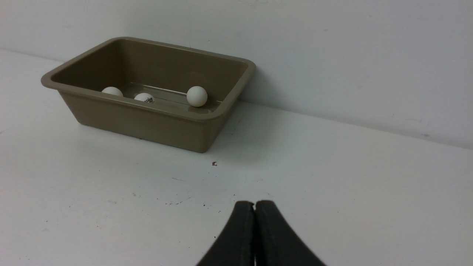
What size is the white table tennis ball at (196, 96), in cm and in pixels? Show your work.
Actual span ≈ 3.9 cm
Endpoints: (186, 96), (207, 96)
Apparent span = 207 − 186 = 21 px
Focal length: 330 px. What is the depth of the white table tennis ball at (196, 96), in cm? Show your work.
Depth = focal length × actual span ÷ apparent span = 330 × 3.9 ÷ 21 = 61.3 cm
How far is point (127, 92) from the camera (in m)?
0.692
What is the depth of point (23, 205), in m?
0.439
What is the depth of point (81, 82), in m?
0.603
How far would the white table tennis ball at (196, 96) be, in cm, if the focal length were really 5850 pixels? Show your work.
Depth = focal length × actual span ÷ apparent span = 5850 × 3.9 ÷ 21 = 1086.4 cm
